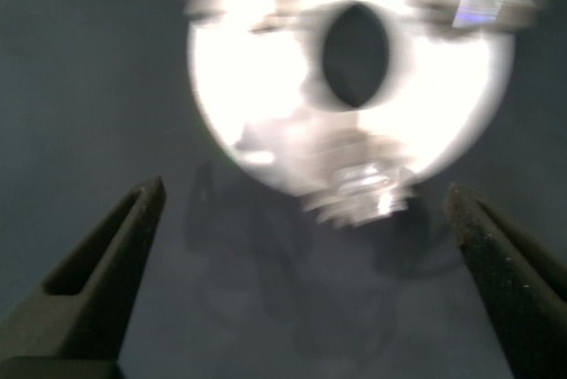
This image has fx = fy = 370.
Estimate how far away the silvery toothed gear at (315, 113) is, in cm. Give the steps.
Physical span ≈ 14.8 cm
Edge pixels: (202, 113), (493, 113)
Span in the image = 493 - 202 = 291 px
Distance = focal length * physical span / span in the image = 370 * 14.8 / 291 = 18.8 cm
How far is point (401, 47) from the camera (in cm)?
17.5
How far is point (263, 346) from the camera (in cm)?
21.6
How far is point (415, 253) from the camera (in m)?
0.20
